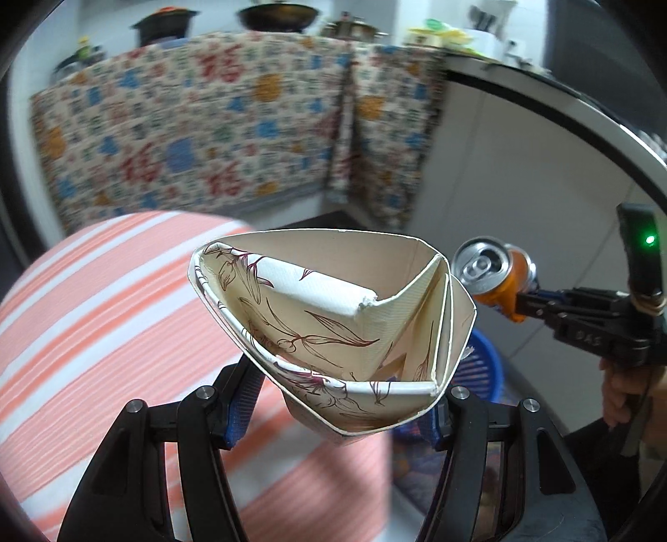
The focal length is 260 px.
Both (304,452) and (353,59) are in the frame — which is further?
(353,59)

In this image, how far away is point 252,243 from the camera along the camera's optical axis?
0.328ft

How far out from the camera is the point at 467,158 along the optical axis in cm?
53.1

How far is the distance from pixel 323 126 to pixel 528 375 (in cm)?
99.7

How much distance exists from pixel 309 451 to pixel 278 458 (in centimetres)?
2.3

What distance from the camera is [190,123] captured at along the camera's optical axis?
507mm

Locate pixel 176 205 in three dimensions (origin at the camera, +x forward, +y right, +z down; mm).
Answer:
(645, -464, -214)

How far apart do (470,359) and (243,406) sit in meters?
0.593

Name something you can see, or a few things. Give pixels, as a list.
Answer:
- striped round table (104, 300)
- crushed floral paper cup (329, 325)

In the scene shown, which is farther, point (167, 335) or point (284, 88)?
point (284, 88)

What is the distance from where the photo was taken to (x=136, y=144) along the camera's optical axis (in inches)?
17.78

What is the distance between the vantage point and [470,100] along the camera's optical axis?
444mm

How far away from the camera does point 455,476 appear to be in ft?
0.135

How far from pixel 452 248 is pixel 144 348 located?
0.728 metres

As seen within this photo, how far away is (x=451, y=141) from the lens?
54.8 cm

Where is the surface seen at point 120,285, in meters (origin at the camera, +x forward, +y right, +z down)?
(0.237, -0.260, 0.010)

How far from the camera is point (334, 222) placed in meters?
1.112
